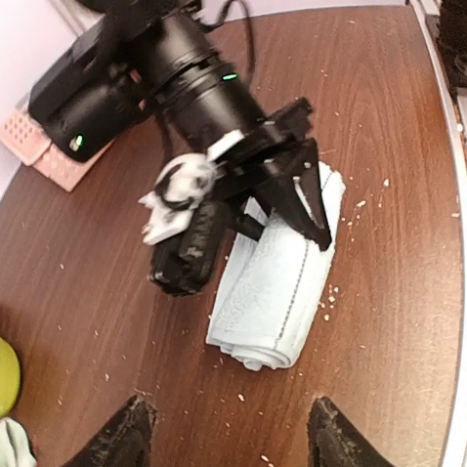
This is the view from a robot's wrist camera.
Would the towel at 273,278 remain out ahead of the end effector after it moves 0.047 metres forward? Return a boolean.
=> True
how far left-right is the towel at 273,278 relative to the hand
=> Right 0.03 metres.
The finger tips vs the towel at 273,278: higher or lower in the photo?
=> Lower.
